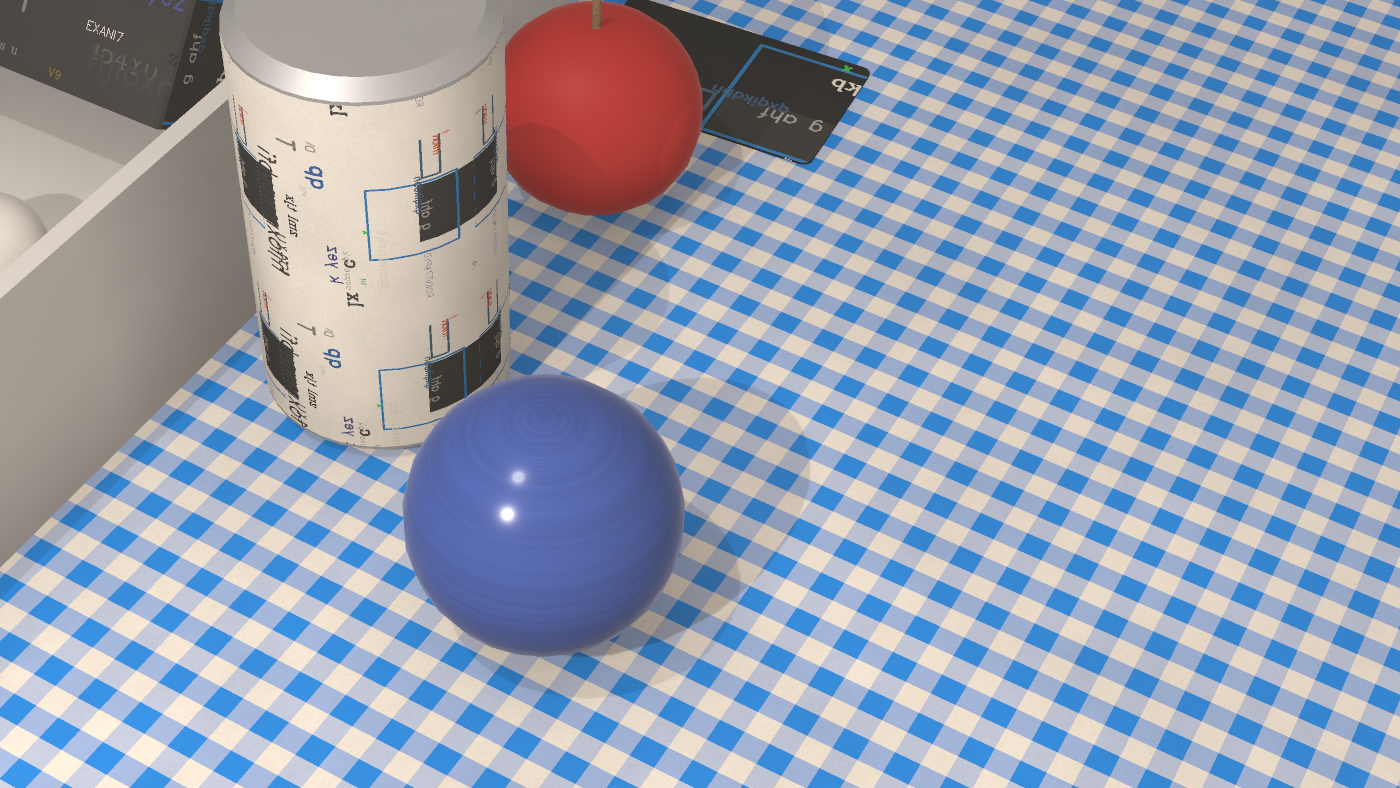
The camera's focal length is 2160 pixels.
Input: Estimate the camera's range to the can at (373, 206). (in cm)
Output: 50.5 cm
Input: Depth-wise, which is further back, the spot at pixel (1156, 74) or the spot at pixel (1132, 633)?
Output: The spot at pixel (1156, 74)
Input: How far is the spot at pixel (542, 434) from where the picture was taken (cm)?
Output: 48.5 cm
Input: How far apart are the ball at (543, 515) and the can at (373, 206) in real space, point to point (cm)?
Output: 8.6 cm
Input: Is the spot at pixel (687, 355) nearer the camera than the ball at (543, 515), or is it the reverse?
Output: The ball at (543, 515)
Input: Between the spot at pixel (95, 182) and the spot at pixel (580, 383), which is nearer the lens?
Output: The spot at pixel (580, 383)
